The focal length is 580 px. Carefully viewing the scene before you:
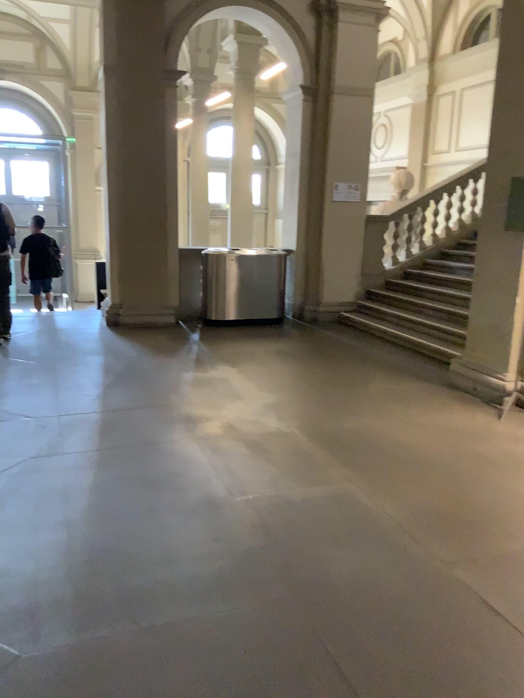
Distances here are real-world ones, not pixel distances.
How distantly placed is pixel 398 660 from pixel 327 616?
0.31 metres

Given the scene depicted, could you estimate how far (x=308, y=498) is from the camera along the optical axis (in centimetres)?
312

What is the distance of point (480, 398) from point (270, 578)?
10.1 feet

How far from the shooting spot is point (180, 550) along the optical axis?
261 centimetres

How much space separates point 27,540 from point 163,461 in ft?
3.37

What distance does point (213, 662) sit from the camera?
6.44 feet

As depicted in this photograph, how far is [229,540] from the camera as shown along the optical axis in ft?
8.88

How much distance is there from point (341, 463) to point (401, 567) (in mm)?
1072

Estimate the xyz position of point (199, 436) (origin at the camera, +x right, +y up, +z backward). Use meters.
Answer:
(-0.42, -0.65, -3.95)

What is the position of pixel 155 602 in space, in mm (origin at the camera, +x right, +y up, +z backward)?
(-411, -1020, -2258)

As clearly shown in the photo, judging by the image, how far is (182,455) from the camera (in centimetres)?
363

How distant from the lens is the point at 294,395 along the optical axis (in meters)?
4.86

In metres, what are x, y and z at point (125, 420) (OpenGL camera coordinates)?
(-0.98, -0.57, -4.20)

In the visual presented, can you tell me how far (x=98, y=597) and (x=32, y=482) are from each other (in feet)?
3.68

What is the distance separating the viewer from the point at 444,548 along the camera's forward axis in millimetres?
2693

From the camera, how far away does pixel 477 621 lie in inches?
86.9

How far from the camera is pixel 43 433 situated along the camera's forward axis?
389 cm
